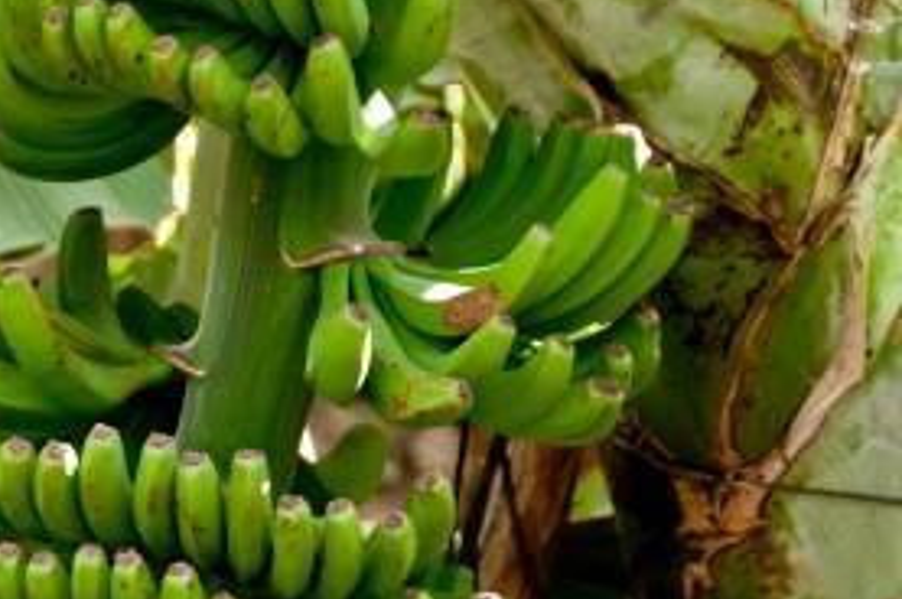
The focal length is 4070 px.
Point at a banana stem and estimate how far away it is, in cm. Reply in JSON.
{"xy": [252, 327], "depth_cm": 234.8}
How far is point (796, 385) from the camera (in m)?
2.446
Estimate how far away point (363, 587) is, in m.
2.278
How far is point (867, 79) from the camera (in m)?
2.456
